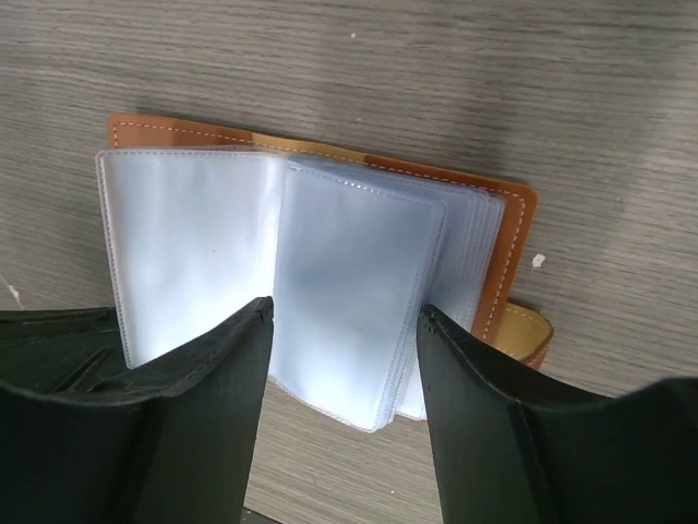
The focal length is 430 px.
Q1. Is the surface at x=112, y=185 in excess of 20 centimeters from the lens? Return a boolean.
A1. False

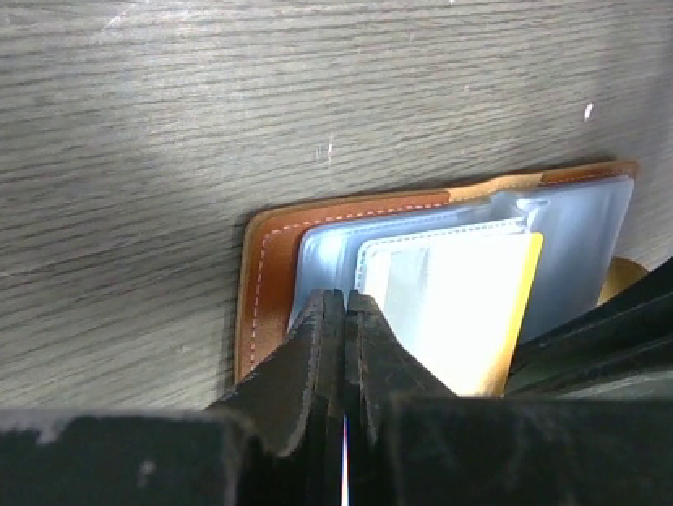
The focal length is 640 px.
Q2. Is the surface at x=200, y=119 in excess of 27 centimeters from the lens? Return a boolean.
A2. False

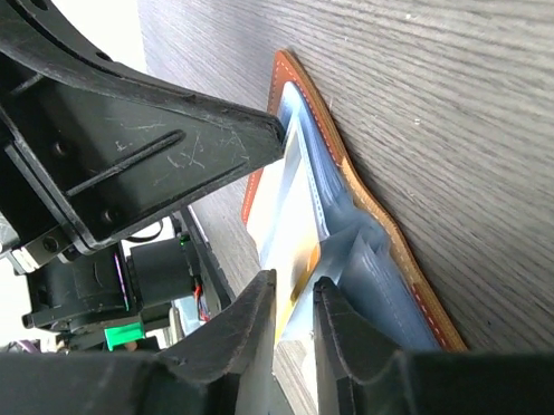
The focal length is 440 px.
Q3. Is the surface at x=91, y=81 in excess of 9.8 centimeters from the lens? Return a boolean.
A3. True

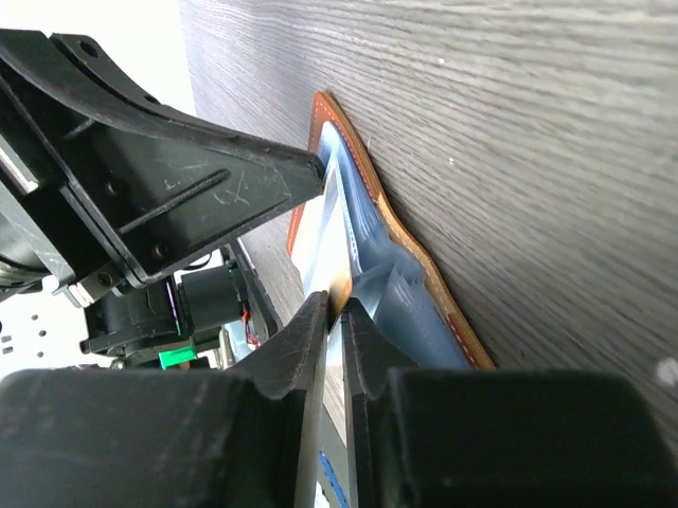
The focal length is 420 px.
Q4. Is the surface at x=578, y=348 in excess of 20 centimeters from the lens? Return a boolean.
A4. False

